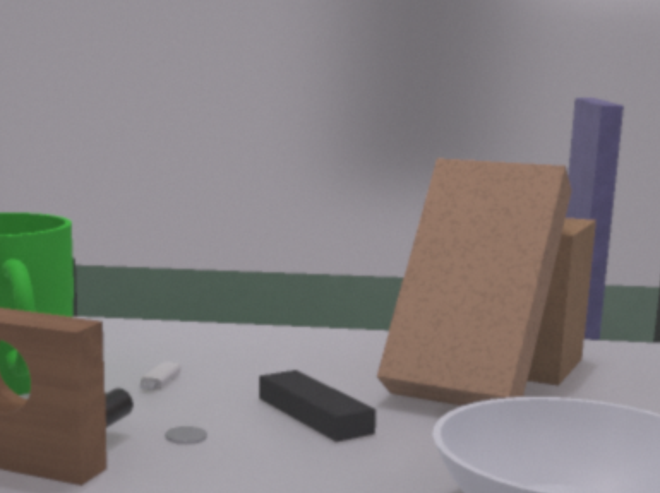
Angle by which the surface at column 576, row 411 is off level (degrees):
66
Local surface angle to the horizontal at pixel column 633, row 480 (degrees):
42
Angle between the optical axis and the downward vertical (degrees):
80
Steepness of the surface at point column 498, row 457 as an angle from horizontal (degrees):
48
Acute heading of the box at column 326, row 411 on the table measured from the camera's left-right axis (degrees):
56
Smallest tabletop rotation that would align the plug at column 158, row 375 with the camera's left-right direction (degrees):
77
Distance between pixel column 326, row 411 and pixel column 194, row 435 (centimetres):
7
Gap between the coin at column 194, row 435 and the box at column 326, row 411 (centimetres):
5
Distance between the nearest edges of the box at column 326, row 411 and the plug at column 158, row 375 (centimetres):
6
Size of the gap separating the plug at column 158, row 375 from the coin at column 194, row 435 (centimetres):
6
